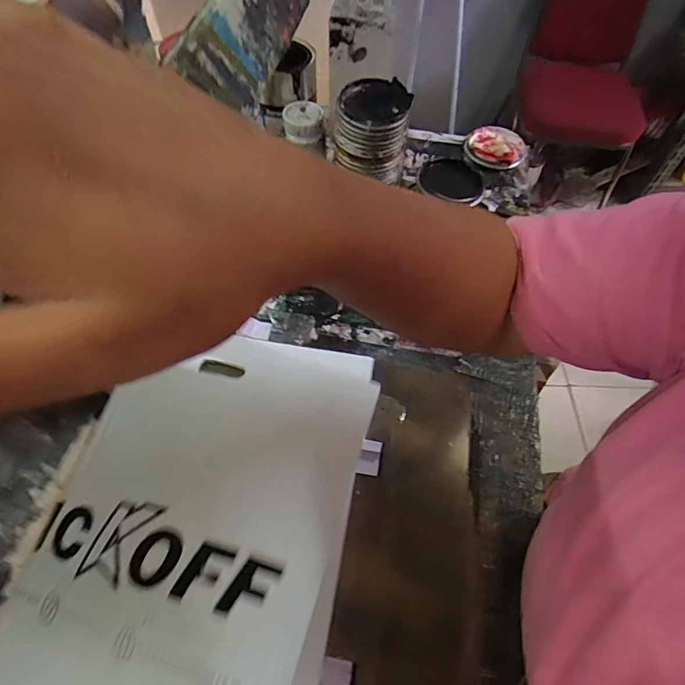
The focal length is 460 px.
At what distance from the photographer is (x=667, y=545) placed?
0.806ft

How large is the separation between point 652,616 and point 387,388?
1.141 feet

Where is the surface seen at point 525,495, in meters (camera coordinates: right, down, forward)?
(0.200, 0.168, 0.501)

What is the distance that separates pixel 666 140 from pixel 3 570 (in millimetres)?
2316

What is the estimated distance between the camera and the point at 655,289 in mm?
248

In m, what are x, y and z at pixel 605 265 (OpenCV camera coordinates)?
(0.150, -0.044, 0.260)

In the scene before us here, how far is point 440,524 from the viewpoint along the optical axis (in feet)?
1.622

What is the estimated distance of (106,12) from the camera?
167 millimetres

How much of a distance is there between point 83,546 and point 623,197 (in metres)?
2.271

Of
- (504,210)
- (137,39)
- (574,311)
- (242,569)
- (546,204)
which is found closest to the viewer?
(137,39)

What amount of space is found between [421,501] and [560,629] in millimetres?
191

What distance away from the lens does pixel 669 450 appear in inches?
9.80

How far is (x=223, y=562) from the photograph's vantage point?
0.342 m

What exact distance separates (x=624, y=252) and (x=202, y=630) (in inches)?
14.06

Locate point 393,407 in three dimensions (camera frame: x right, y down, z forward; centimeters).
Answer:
(6.3, 7.9, 55.8)

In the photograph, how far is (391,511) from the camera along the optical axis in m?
0.500

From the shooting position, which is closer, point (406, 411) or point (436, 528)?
point (436, 528)

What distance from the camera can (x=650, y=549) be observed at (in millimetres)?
255

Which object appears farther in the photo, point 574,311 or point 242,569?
point 242,569

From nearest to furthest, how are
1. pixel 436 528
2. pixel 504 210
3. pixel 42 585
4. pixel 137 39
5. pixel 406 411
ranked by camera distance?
pixel 137 39 → pixel 42 585 → pixel 436 528 → pixel 406 411 → pixel 504 210

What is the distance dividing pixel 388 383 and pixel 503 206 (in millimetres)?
397

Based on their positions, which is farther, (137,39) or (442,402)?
(442,402)

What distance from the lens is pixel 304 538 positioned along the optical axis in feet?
1.368
